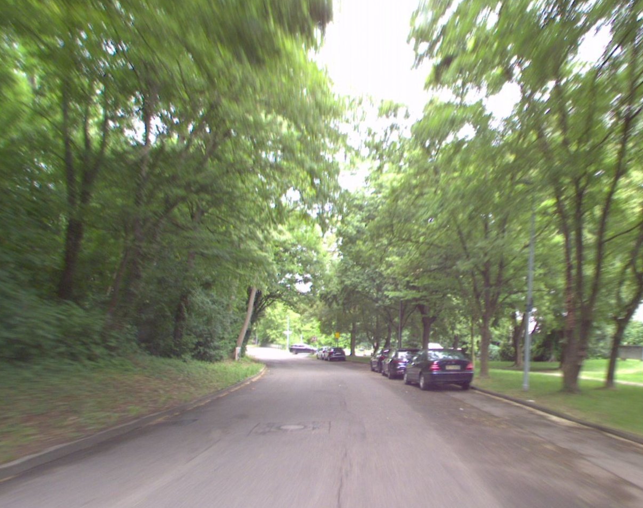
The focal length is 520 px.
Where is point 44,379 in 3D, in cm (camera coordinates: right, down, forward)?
(-564, 261, 1111)

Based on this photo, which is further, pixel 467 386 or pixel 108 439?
pixel 467 386

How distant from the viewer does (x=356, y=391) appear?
16905 millimetres

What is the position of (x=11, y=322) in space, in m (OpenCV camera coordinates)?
(-6.94, 1.63, 12.55)

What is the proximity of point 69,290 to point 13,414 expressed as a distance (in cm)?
970

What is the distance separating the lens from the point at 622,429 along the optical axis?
7.69 m

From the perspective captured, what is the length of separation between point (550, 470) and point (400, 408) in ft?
21.7

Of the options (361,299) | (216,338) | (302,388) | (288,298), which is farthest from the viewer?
(288,298)

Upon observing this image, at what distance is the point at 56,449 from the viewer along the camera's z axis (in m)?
7.32

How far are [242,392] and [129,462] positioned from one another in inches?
447

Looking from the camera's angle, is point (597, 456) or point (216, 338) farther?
point (216, 338)

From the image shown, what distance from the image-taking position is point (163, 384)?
15.8 m

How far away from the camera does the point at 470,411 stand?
11.1 meters

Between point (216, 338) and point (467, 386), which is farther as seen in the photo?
point (216, 338)

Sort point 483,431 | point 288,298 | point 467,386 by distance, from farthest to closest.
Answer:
point 288,298 → point 467,386 → point 483,431

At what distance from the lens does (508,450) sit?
22.2 feet

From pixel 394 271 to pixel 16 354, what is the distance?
50.9ft

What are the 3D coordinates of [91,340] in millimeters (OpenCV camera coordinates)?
(-5940, 2323, 14218)

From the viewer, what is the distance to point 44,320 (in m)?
12.3

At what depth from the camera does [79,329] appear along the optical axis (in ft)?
42.5

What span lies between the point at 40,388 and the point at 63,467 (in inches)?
165

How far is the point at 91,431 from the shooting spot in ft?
28.9

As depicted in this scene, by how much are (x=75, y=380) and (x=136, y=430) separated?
9.44ft
